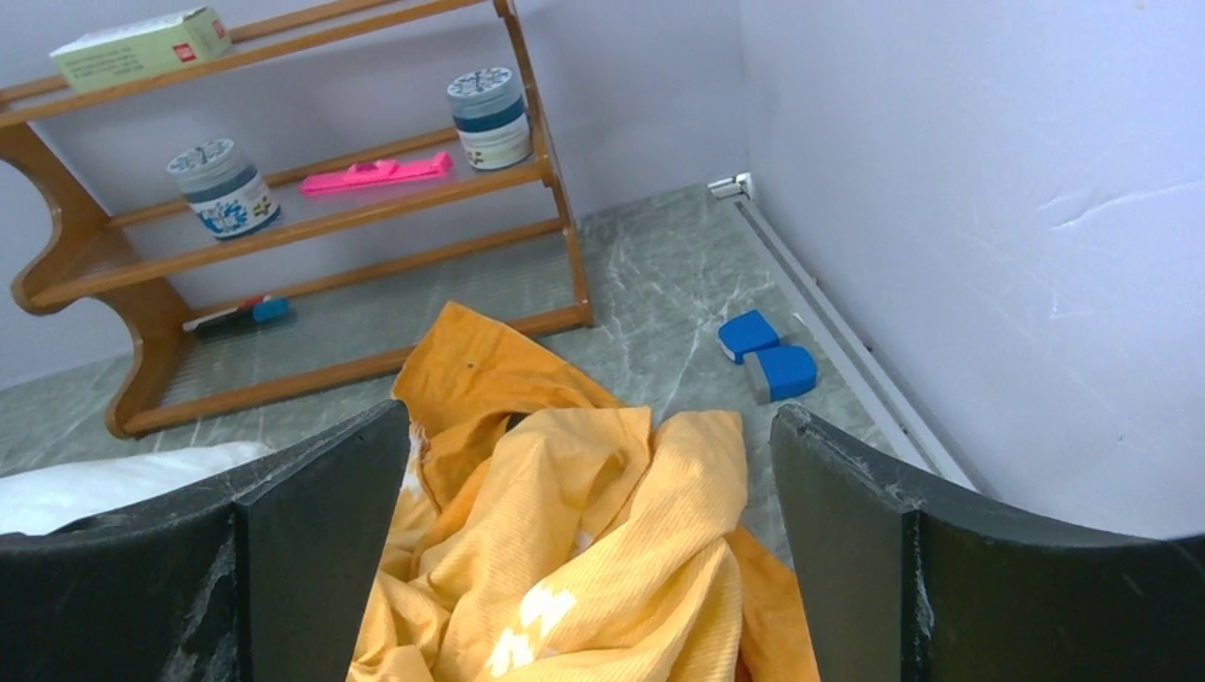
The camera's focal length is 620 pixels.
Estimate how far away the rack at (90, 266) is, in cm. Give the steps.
Physical span ≈ 49.5 cm
Edge pixels: (21, 271), (551, 140)
Apparent span = √((551 - 21)² + (271 - 140)²) = 546 px
Distance from the camera = focal length × physical span / apparent span = 620 × 49.5 / 546 = 56.2 cm
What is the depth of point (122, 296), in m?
0.645
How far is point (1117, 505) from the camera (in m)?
0.328
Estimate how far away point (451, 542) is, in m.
0.377
